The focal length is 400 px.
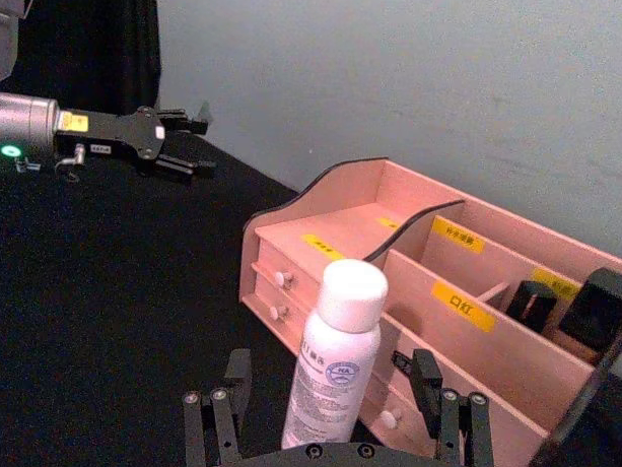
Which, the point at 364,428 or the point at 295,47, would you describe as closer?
the point at 364,428

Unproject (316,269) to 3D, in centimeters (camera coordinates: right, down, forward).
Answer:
(0.4, 3.0, 32.8)

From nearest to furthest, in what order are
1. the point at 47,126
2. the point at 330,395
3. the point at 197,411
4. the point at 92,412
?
the point at 197,411
the point at 330,395
the point at 92,412
the point at 47,126

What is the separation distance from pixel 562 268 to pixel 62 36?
970mm

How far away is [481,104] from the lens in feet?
1.47

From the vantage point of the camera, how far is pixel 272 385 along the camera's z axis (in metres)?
0.32

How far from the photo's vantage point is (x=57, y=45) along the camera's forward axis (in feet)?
2.67

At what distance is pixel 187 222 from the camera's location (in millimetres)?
542

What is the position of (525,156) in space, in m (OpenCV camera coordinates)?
(0.230, -0.082, 0.426)

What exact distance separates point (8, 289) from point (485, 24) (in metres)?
0.55

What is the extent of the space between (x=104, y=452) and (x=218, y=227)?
324mm

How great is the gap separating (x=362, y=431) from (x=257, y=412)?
0.262 feet

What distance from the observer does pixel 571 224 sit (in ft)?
1.34

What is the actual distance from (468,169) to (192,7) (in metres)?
0.67

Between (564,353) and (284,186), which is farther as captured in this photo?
(284,186)

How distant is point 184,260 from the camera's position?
1.512 ft

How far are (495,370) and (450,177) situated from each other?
0.901 feet

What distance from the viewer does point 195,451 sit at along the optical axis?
11.6 cm

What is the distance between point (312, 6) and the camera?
23.25 inches

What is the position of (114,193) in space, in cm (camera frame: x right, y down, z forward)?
(-29.0, -5.9, 58.7)

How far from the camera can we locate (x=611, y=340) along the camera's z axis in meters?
0.24

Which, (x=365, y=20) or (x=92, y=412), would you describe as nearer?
(x=92, y=412)

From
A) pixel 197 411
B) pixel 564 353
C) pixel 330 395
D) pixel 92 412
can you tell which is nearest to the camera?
pixel 197 411
